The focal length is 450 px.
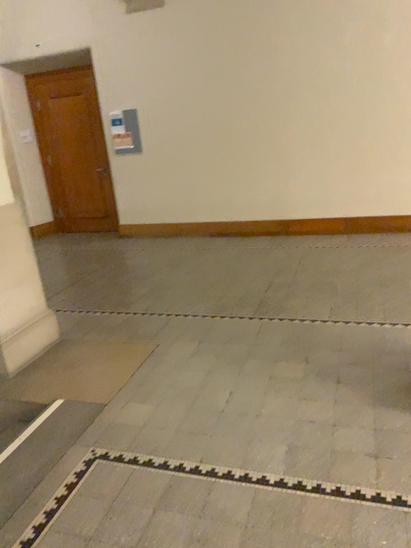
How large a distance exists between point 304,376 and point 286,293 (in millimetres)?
1402

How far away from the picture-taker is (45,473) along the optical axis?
2.21m

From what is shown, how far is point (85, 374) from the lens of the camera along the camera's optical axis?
3100mm

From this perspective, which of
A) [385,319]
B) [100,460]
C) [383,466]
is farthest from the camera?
[385,319]

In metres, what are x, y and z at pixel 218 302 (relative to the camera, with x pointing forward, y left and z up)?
(4.11, -0.12, -0.31)

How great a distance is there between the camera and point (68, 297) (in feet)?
15.1

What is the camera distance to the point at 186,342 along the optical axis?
3.43 meters

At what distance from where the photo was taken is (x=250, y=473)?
208 cm

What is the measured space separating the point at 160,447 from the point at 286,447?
0.63m

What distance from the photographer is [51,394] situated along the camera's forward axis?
2.91 m

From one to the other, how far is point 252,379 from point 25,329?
5.60 feet

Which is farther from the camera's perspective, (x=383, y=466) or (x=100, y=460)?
(x=100, y=460)

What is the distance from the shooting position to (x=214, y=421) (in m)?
2.46

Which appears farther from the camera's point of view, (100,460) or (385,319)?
(385,319)

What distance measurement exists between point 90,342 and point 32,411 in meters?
0.87

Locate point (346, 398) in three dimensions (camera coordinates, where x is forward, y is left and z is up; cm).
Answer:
(256, -80, -73)

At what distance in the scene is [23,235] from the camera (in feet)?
10.9

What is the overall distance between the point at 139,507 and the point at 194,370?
1143 mm

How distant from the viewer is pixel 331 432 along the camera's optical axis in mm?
2297

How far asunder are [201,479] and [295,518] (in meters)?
0.45

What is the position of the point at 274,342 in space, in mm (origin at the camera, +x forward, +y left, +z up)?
(3287, -503, -539)

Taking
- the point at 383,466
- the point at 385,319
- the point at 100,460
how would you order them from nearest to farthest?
the point at 383,466 < the point at 100,460 < the point at 385,319
